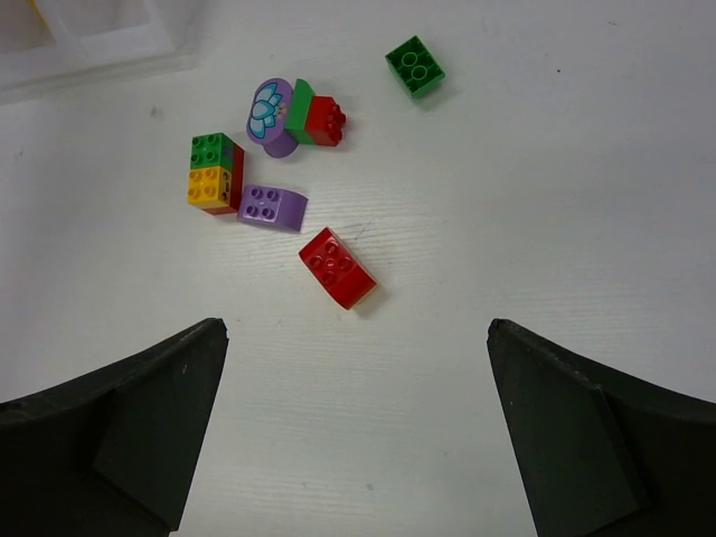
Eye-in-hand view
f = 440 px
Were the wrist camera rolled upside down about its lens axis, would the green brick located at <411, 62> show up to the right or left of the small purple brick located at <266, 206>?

left

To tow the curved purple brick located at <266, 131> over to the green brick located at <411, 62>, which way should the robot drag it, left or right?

right

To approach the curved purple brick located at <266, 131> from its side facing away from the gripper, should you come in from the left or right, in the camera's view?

left

